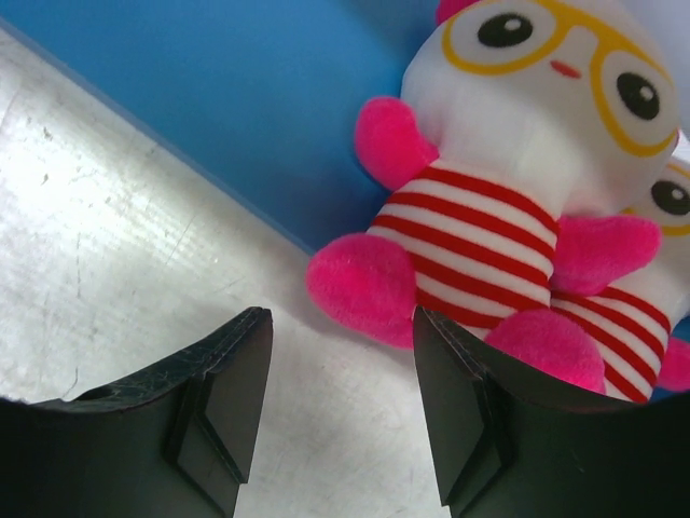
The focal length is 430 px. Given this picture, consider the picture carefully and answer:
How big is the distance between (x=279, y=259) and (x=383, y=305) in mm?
66

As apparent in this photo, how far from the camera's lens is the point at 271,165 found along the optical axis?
0.197 m

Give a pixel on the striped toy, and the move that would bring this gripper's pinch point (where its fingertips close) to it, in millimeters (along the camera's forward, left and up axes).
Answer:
(507, 162), offset (28, -72, 59)

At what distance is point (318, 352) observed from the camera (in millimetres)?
218

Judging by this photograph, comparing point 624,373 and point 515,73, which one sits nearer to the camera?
point 515,73

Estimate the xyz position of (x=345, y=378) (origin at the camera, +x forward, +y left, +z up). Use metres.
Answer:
(0.225, -0.001, -0.064)

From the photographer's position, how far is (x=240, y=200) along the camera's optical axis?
7.68 inches

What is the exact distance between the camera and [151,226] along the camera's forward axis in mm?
183

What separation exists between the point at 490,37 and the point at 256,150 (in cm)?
11.7

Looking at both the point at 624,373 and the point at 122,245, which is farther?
the point at 624,373

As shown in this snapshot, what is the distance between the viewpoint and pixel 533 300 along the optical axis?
169mm

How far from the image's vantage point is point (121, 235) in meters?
0.177

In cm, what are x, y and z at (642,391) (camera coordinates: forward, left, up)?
(21.0, -15.0, -6.7)

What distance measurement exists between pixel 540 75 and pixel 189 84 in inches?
5.88

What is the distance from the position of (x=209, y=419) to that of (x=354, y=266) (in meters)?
0.088

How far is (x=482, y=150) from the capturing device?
18.1cm

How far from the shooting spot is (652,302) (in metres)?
0.215

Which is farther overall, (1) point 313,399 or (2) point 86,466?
(1) point 313,399
